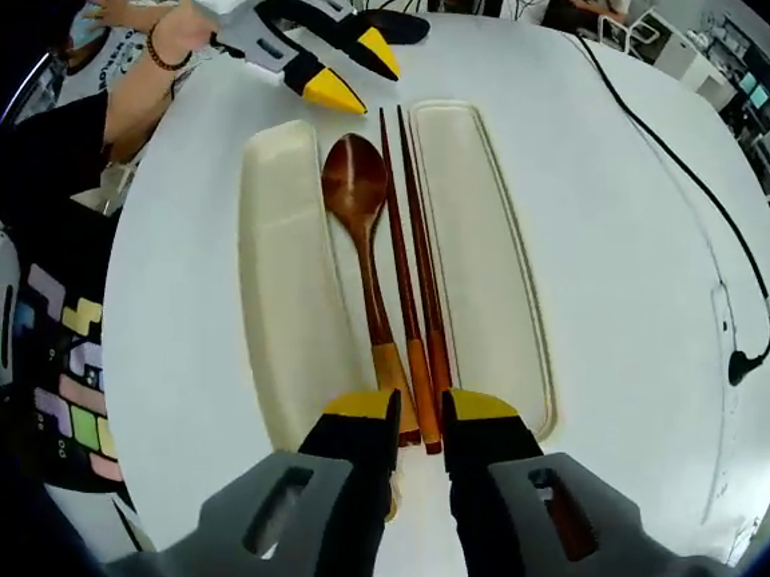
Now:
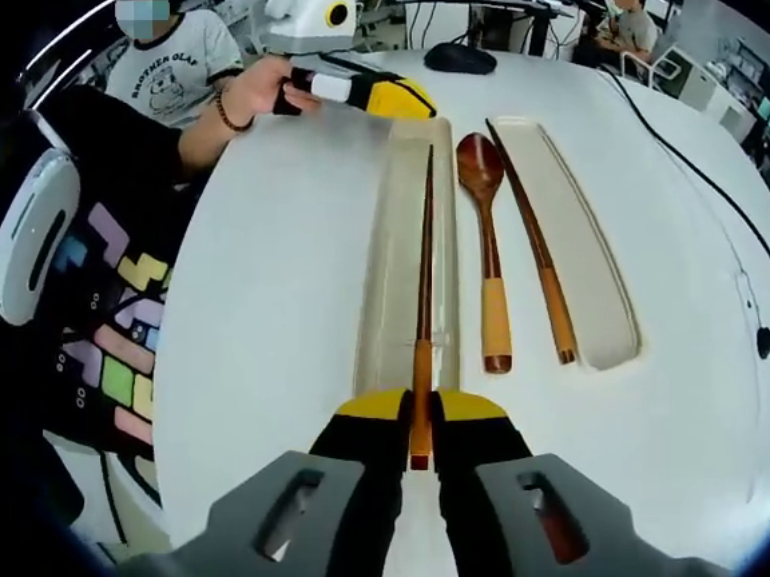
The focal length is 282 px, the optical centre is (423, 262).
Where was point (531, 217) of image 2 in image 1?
[424, 250]
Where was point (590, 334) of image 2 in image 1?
hidden
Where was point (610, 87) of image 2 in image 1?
[578, 53]
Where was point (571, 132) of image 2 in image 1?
[514, 115]
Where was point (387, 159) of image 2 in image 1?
[267, 178]
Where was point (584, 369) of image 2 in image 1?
hidden
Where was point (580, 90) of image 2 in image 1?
[539, 57]
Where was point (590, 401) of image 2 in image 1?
hidden
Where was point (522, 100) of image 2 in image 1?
[454, 74]
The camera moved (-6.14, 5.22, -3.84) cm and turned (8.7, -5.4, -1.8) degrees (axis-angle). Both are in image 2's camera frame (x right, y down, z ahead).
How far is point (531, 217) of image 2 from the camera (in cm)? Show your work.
Same point in image 1: (424, 250)
Lens distortion: small
Without the rotation = (424, 250) rotated by (-8.7, 5.4, 1.8) degrees = (450, 293)
Parallax in x = 450 - 531 = -81 px
Pixels from centre = 450 - 423 = 27 px
Depth = (focal length × move right - pixels from centre × move ahead) / parallax = (282 × (-6.14) - 27 × (-3.84)) / (-81) = (-1731.48 - (-103.68)) / (-81) = -1627.8 / (-81) = 20.1 cm
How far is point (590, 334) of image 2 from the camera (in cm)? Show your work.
Same point in image 1: hidden, so can't triangulate
Depth ≈ 15.4 cm
